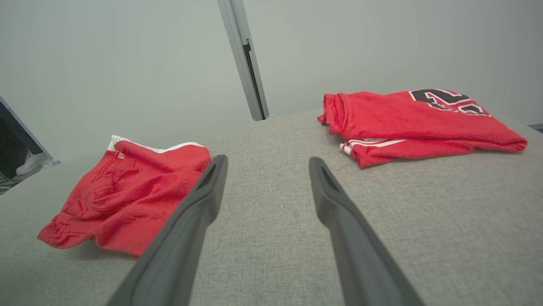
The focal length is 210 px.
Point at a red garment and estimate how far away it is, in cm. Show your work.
Position in the image: (426, 122)
Opposite edges: (329, 132), (497, 120)
Span in the image = √((497 − 329)² + (132 − 120)²) = 168 px
True span ≈ 20.6 cm
Distance from the camera = focal length × true span / span in the image = 210 × 20.6 / 168 = 25.8 cm
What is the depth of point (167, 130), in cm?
80.2
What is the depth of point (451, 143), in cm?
23.7
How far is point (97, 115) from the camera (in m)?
0.784
